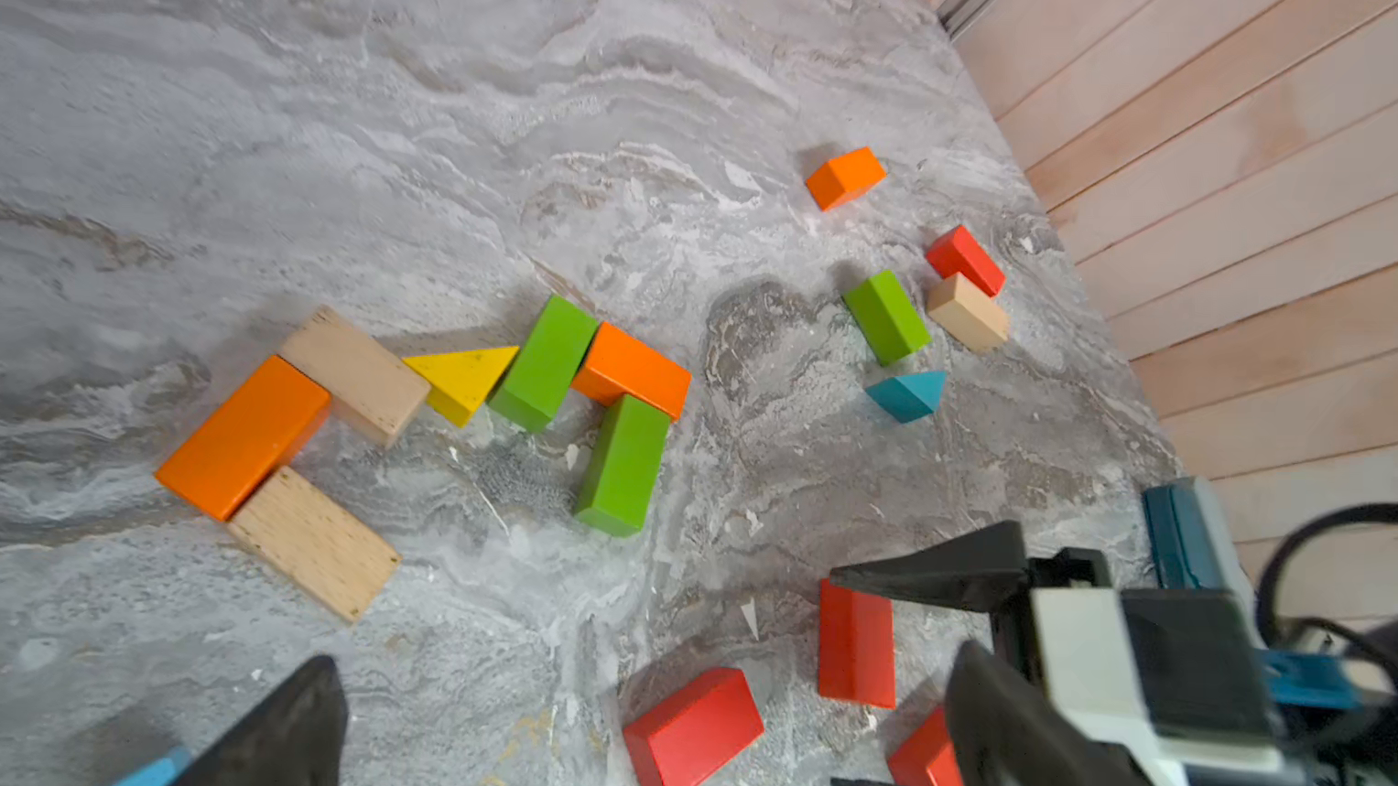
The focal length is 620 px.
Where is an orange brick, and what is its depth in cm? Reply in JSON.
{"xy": [633, 371], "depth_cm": 32.6}
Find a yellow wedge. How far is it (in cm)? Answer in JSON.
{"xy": [461, 380], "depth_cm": 28.7}
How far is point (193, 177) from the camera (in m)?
0.295
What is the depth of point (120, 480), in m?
0.243
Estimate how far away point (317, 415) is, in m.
0.261
